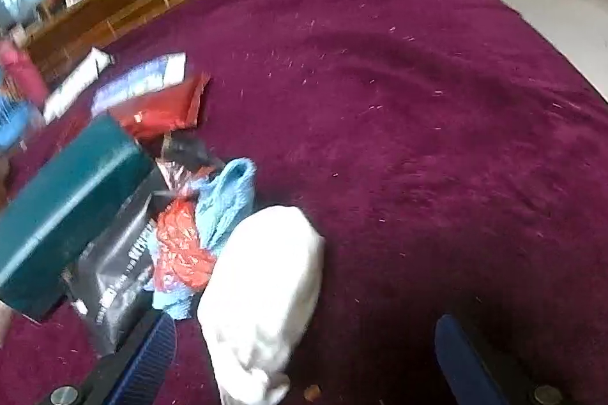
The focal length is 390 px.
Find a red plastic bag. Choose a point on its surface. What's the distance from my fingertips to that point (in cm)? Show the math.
Where the fingertips would meet: pixel (310, 315), depth ≈ 12.9 cm
Red plastic bag: pixel (185, 263), depth ≈ 17.3 cm
Ahead = object depth - fingertip depth = 17.3 - 12.9 = 4.4 cm
Right of the fingertips ≈ -5.7 cm
Down from the fingertips ≈ -1.1 cm
Distance = √(ahead² + right² + down²) = √(4.4² + (-5.7)² + (-1.1)²) = 7.3 cm
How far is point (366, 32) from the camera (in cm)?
31.0
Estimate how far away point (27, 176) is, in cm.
39.5
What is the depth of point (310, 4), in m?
0.396
